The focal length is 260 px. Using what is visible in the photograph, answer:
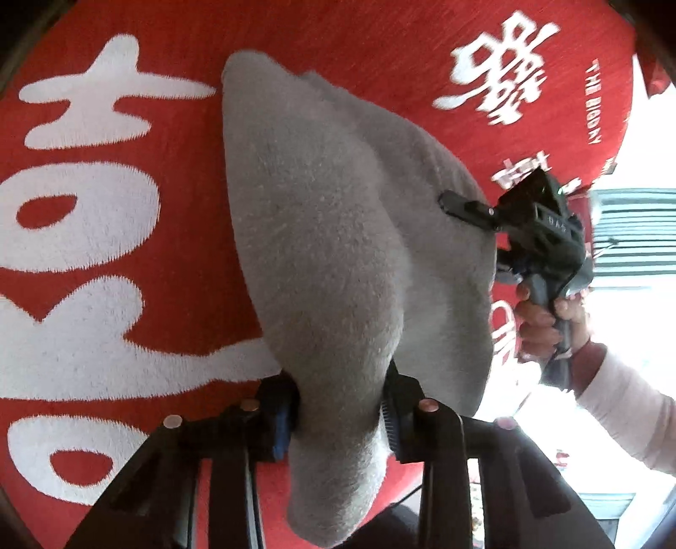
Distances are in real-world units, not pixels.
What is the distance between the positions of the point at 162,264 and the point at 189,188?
38 mm

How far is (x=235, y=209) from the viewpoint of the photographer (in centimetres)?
10.4

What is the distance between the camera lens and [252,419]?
0.251ft

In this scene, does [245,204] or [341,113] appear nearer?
[245,204]

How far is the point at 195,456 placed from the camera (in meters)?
0.06

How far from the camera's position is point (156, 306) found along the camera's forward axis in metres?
0.09

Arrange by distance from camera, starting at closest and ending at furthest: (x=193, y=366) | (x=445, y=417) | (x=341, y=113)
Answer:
(x=445, y=417)
(x=193, y=366)
(x=341, y=113)

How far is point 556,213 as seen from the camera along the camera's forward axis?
140 millimetres

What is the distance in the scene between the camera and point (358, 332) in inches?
4.01

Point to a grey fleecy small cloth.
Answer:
[338, 237]

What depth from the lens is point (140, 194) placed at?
0.08 metres

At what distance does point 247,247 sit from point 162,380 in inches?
2.82

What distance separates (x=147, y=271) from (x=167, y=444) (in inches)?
2.76

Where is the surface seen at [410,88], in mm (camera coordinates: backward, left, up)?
(-173, -63, 176)

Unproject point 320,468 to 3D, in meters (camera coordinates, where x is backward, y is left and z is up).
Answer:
(-0.097, 0.009, -0.082)

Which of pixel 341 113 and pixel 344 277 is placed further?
pixel 341 113

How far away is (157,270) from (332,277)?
0.250 ft

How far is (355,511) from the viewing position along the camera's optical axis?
9.8cm
